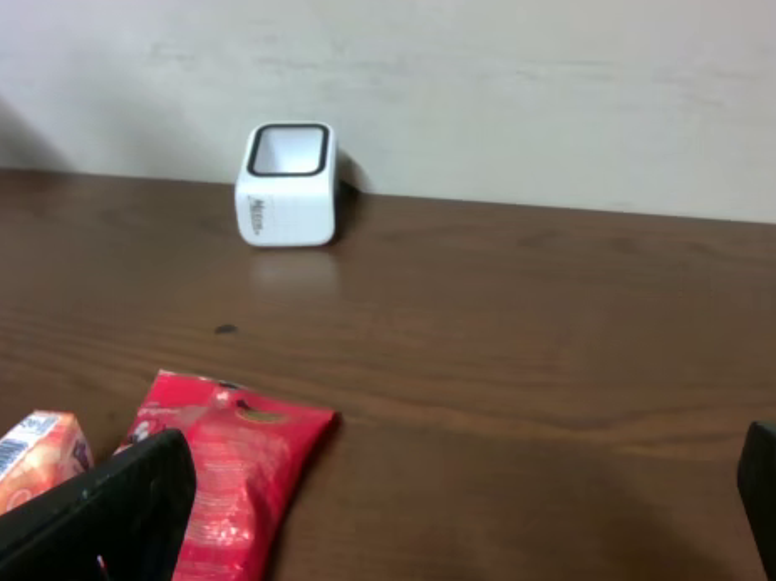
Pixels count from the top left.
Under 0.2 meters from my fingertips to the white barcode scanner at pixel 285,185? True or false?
false
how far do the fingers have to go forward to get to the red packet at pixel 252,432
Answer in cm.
14.1 centimeters
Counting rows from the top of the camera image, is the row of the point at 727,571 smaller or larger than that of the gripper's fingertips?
larger
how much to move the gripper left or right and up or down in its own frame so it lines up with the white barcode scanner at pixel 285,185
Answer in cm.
left: 15.4 centimeters / down: 5.3 centimeters
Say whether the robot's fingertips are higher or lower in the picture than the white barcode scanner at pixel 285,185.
lower
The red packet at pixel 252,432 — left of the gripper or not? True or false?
true
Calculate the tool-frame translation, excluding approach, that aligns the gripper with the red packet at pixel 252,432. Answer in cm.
left: 10.3 centimeters / down: 11.2 centimeters
